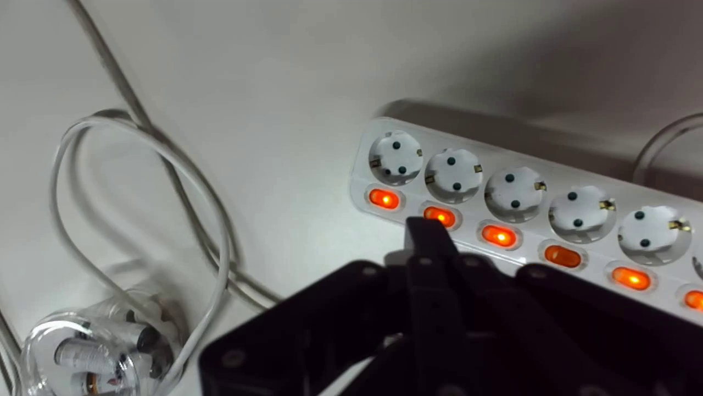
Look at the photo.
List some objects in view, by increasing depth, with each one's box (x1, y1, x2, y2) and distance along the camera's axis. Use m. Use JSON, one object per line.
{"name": "white power strip", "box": [350, 118, 703, 325], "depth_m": 0.267}
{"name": "white cable", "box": [632, 113, 703, 185], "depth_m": 0.281}
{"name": "battery", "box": [54, 338, 119, 375], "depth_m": 0.351}
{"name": "clear plastic jar", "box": [20, 288, 182, 396], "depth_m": 0.352}
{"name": "battery", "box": [83, 318, 160, 352], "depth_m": 0.365}
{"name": "white cable", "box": [66, 0, 281, 310], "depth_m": 0.382}
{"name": "white cable", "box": [0, 311, 21, 396], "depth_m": 0.463}

